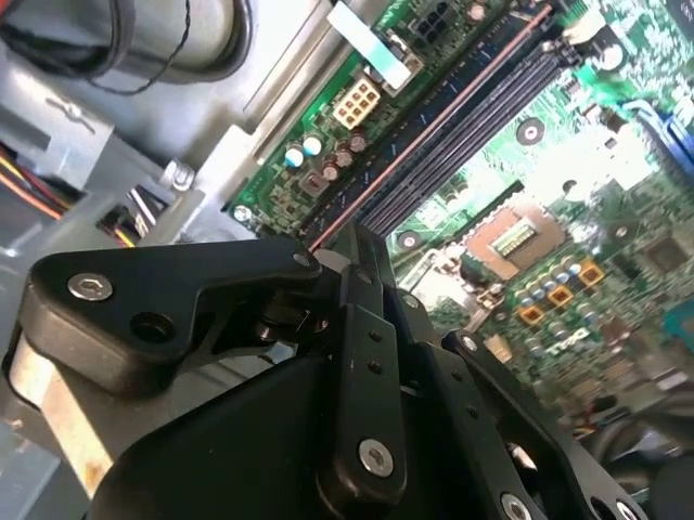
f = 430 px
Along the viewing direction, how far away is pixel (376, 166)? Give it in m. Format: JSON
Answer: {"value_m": 0.176}
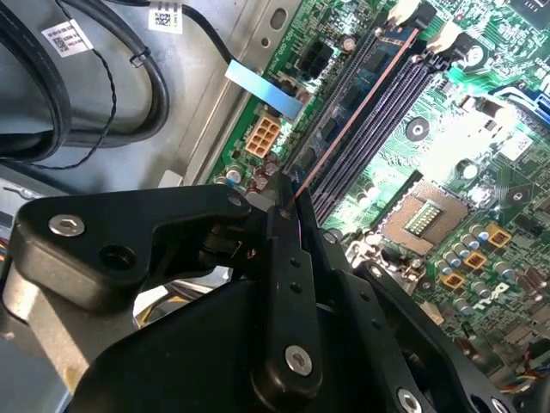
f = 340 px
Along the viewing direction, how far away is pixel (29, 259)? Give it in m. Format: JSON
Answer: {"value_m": 0.063}
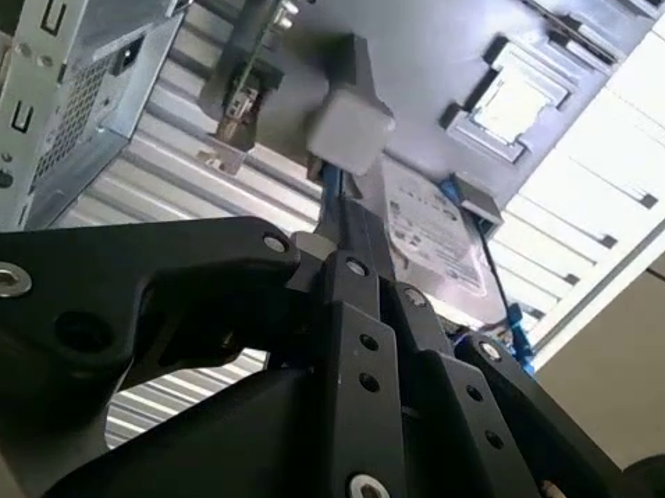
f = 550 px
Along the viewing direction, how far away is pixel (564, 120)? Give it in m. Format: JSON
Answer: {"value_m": 0.349}
